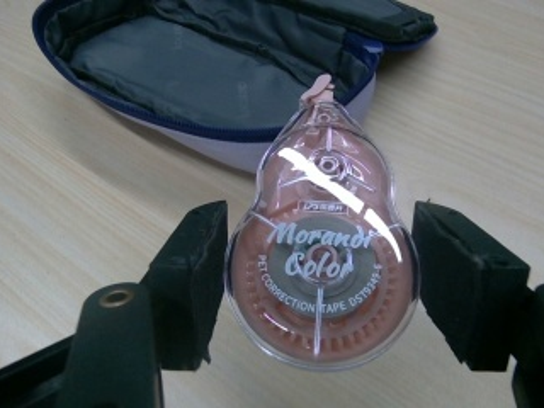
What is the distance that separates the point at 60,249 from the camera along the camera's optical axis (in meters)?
0.209

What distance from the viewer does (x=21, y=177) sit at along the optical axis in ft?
0.772

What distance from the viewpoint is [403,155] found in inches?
9.22

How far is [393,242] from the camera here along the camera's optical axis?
0.087 m

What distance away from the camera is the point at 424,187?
22.1 cm

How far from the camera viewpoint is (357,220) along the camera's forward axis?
8.7cm

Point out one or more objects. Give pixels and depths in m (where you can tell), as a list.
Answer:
- zip case [218, 65]: 0.273 m
- pink clear-shelled correction tape [320, 255]

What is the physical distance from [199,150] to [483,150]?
180 millimetres

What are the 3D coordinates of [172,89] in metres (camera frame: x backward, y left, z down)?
(-0.258, 0.068, -0.079)

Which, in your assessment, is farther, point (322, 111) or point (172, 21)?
point (172, 21)

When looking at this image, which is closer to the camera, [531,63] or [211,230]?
[211,230]

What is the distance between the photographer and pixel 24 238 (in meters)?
0.213

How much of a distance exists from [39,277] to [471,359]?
208mm

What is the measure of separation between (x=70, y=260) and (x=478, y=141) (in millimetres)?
259

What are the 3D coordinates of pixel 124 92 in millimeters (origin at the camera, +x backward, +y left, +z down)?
(-248, 97, -74)

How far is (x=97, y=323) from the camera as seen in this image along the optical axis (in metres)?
0.061

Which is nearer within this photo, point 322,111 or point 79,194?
point 322,111

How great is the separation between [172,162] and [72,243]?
0.074m
